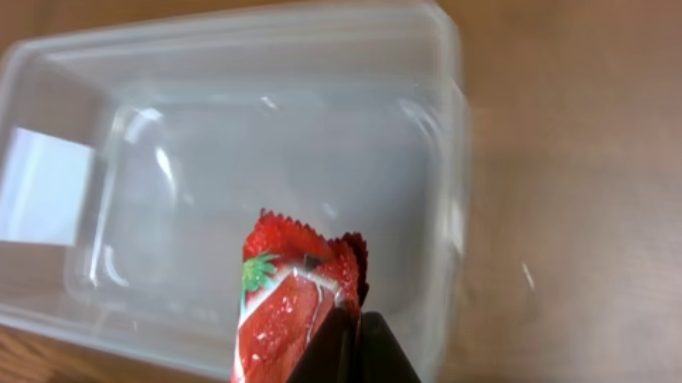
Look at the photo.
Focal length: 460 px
The camera sees the surface at (30, 85) at a depth of 0.341 metres.
Relative to the camera, the surface at (61, 27) sits at a depth of 0.484 metres.
In camera coordinates, the surface at (176, 291) has a depth of 0.362 metres.
The surface at (61, 27) and the surface at (473, 332) sit about 0.500 metres from each other.
